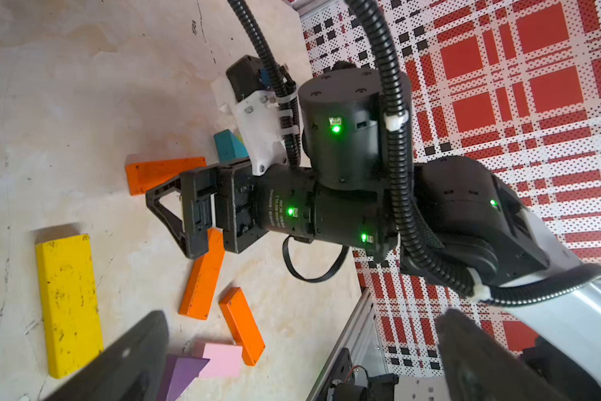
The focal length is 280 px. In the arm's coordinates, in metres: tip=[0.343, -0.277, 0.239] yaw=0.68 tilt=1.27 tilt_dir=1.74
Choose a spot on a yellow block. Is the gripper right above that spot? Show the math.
Yellow block: at (73, 334)
Spot straight below the gripper: (46, 332)
Offset right in the image ~ 0.016 m
Offset up in the image ~ -0.001 m
Image right, in the arm's axes = (cos(yaw), sin(yaw)) = (cos(0.68), sin(0.68)) = (0.778, 0.629)
Image up, in the arm's axes = (-sin(yaw), cos(yaw)) = (-0.629, 0.778)
Move = offset right * image right + offset up * image up = 0.016 * (0.778, 0.629) + (-0.001) * (-0.629, 0.778) = (0.013, 0.009) m
Target = tip + move = (0.343, -0.277) + (0.013, 0.009) = (0.356, -0.268) m
Length of the move = sqrt(0.013**2 + 0.009**2) = 0.016 m
Lined up (within 0.02 m)? 0.016 < 0.02, so yes
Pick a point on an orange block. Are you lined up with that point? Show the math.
Orange block: at (236, 310)
Spot straight below the gripper: (46, 332)
Offset right in the image ~ 0.182 m
Offset up in the image ~ 0.024 m
Image right, in the arm's axes = (cos(yaw), sin(yaw)) = (cos(0.68), sin(0.68)) = (0.778, 0.629)
Image up, in the arm's axes = (-sin(yaw), cos(yaw)) = (-0.629, 0.778)
Move = offset right * image right + offset up * image up = 0.182 * (0.778, 0.629) + 0.024 * (-0.629, 0.778) = (0.127, 0.133) m
Target = tip + move = (0.343, -0.277) + (0.127, 0.133) = (0.470, -0.144) m
Length of the move = sqrt(0.127**2 + 0.133**2) = 0.184 m
Lined up (within 0.02 m)? 0.184 >= 0.02, so no
